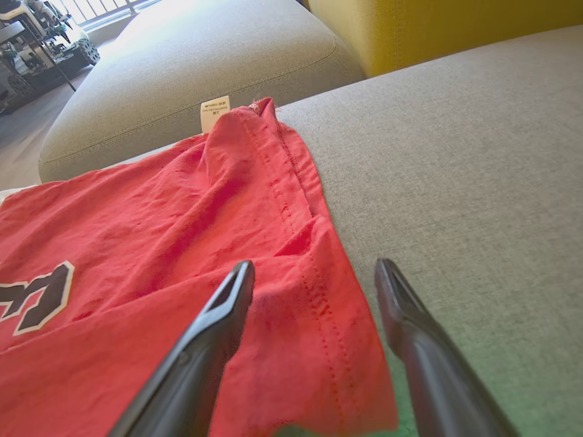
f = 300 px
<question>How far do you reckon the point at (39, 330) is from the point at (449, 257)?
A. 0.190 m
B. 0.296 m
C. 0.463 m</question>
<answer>A</answer>
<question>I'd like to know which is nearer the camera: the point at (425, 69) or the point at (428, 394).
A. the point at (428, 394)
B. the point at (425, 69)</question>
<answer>A</answer>
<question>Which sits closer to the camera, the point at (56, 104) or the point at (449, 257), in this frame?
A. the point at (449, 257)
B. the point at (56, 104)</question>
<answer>A</answer>
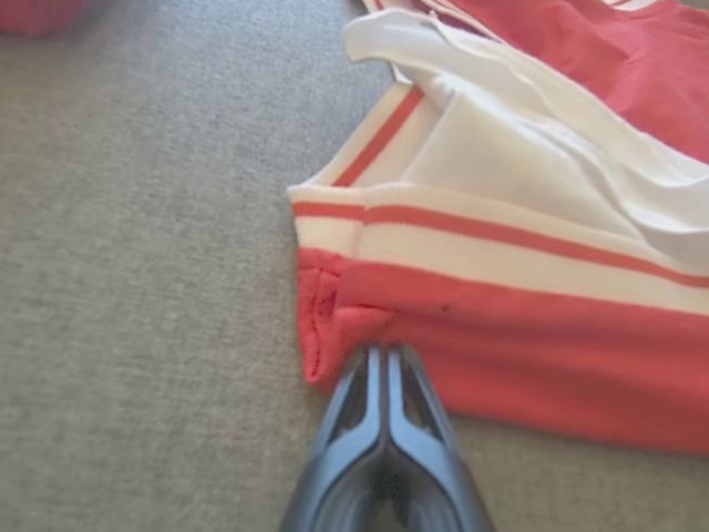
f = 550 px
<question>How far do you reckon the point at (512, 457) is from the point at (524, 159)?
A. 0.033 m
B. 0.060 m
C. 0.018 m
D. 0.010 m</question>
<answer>B</answer>
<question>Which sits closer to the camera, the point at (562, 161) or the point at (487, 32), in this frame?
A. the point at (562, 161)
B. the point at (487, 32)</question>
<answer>A</answer>
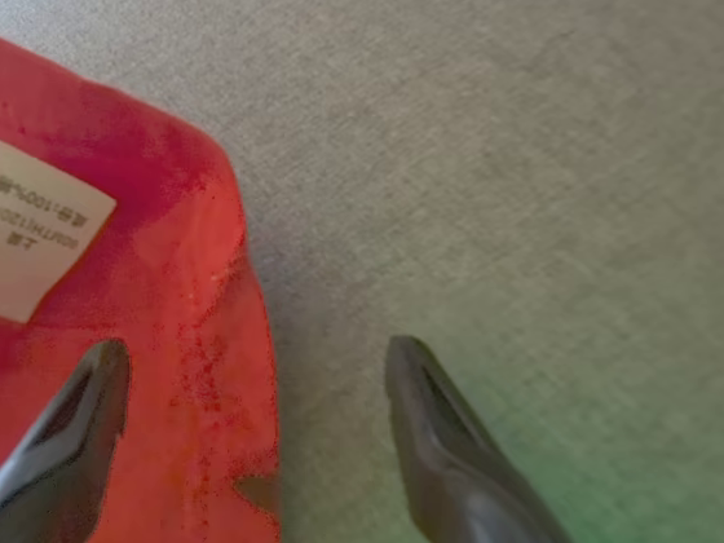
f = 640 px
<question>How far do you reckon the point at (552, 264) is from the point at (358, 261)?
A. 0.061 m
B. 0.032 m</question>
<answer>B</answer>
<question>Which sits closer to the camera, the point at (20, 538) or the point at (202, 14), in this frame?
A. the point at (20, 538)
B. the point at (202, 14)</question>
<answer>A</answer>
